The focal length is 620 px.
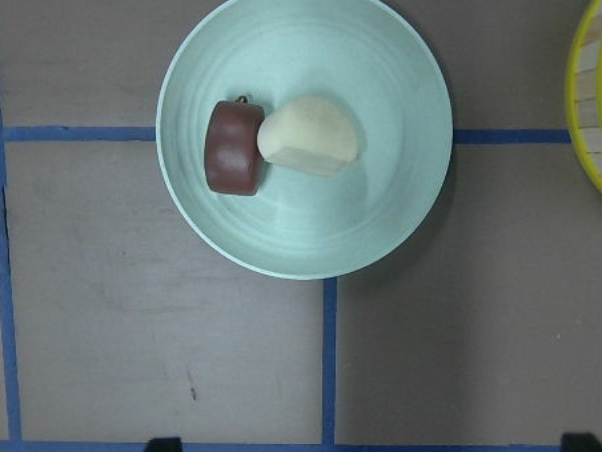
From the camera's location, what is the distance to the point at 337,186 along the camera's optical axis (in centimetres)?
44.3

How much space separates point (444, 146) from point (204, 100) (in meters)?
0.169

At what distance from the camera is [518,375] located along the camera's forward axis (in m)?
0.459

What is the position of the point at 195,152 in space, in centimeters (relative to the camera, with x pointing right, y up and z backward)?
(-7.5, 5.2, -43.9)

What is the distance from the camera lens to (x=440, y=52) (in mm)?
429

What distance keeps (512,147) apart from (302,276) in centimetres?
17.5

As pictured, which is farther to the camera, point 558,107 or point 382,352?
point 382,352

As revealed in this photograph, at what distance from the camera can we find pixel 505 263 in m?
0.447

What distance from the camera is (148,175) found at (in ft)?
1.479

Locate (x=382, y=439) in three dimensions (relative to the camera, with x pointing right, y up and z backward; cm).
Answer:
(6.3, -16.4, -47.1)

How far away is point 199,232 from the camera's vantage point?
42.8 centimetres

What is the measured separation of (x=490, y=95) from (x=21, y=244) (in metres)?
0.358

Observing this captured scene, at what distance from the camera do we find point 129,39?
0.437m

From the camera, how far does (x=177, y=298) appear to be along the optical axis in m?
0.463

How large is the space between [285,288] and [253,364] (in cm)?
6.4

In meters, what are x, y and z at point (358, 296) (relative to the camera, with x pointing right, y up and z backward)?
(0.043, -0.052, -0.456)

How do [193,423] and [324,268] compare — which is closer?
[324,268]

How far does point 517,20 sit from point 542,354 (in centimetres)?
24.3

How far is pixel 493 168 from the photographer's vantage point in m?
0.438

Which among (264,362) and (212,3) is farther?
(264,362)

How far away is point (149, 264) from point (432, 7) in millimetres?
274
